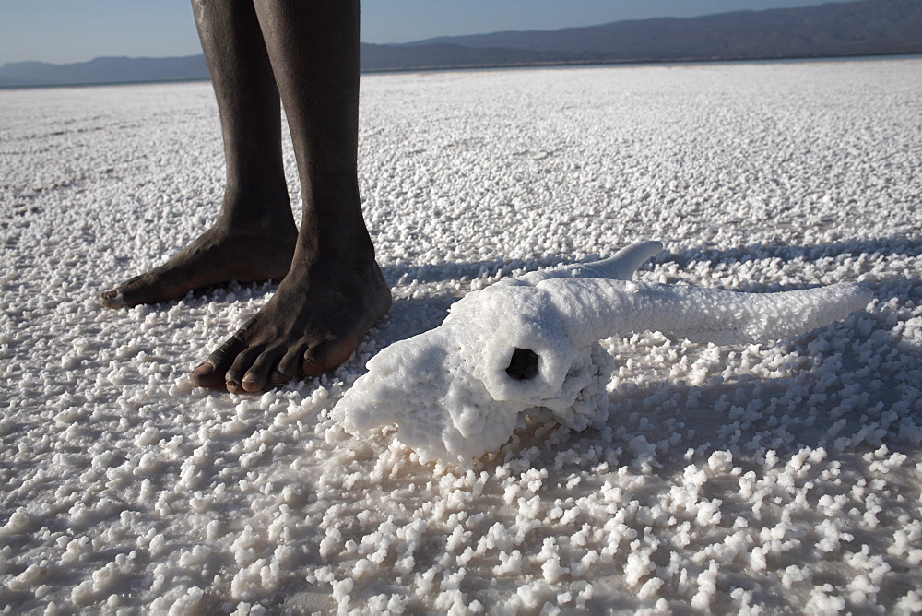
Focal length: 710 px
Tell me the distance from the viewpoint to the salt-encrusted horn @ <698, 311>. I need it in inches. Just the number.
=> 27.8
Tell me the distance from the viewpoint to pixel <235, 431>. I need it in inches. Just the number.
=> 31.6
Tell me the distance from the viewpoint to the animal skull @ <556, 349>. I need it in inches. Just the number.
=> 26.8
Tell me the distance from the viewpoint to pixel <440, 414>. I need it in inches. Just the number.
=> 27.7
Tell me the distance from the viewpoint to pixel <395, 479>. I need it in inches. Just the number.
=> 28.2
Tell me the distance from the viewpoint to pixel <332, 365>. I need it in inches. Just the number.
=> 36.0
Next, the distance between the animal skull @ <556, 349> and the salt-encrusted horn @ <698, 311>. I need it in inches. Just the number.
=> 6.0
